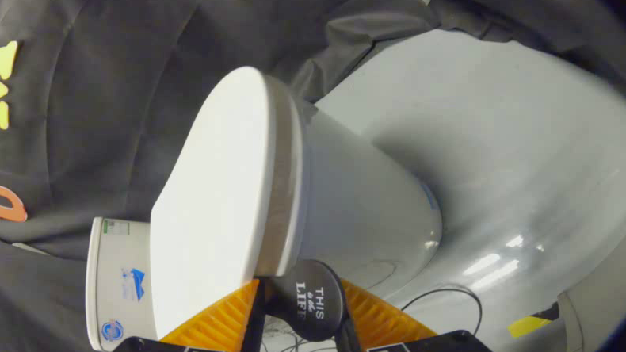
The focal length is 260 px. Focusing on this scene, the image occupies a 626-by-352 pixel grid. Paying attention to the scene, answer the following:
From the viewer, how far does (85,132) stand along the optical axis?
677 millimetres

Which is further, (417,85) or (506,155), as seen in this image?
(417,85)

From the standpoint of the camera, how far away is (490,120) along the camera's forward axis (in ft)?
1.314

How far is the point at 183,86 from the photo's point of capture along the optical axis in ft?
2.558

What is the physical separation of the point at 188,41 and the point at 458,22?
820 millimetres

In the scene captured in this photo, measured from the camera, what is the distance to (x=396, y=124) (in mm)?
584

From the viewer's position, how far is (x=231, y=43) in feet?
2.399

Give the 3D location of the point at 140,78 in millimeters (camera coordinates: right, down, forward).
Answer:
(-588, -395, 671)

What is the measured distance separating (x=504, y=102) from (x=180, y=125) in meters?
1.040

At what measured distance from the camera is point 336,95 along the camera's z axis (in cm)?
79.4

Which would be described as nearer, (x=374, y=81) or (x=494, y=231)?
(x=494, y=231)

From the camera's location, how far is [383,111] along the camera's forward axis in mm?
628

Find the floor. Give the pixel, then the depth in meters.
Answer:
[497,265], 0.306 meters

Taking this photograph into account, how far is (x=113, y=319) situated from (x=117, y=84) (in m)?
0.827

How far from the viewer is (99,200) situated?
918 mm

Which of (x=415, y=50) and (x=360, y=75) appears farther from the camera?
(x=360, y=75)

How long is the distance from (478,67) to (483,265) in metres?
0.474

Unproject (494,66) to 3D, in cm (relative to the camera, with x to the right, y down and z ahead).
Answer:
(41.1, -28.3, 40.4)
